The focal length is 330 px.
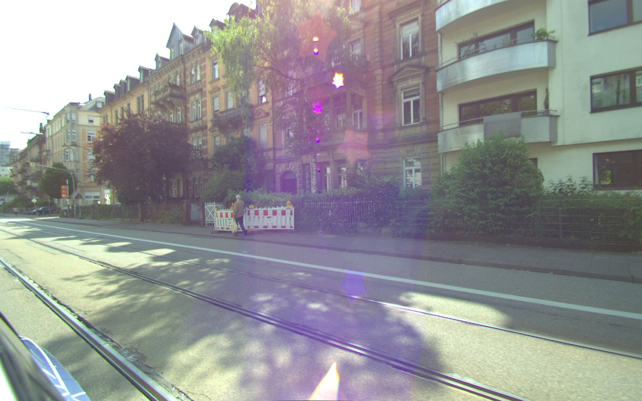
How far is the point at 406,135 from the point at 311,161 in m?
5.30

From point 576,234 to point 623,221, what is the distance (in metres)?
1.01

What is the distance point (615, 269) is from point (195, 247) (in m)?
11.1

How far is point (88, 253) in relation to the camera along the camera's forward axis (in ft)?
33.8

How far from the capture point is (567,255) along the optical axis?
308 inches

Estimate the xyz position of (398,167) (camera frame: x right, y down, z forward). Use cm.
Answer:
(448, -171, 1827)

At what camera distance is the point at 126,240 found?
1453cm

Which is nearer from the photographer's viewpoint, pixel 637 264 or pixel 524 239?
pixel 637 264

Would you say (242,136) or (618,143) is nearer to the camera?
(618,143)

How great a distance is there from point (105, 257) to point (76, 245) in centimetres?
522

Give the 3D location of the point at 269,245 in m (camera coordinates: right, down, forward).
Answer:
(-1.62, 1.55, 11.48)

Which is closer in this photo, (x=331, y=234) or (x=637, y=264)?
(x=637, y=264)

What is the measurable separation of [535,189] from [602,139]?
19.8 feet

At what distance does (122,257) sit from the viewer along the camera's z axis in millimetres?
9422

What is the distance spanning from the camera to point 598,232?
8532mm

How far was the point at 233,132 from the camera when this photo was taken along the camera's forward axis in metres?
28.5

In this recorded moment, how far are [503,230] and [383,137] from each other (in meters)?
10.1

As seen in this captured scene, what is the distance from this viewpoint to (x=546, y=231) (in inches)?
361

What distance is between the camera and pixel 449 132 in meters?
15.3

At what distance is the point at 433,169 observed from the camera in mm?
16914

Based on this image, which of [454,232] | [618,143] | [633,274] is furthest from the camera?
[618,143]

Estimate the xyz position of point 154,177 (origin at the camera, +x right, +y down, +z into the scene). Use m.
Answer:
(-12.36, -1.64, 25.62)

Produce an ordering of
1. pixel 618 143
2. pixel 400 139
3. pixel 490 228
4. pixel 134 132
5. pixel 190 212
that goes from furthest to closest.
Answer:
pixel 134 132 → pixel 190 212 → pixel 400 139 → pixel 618 143 → pixel 490 228
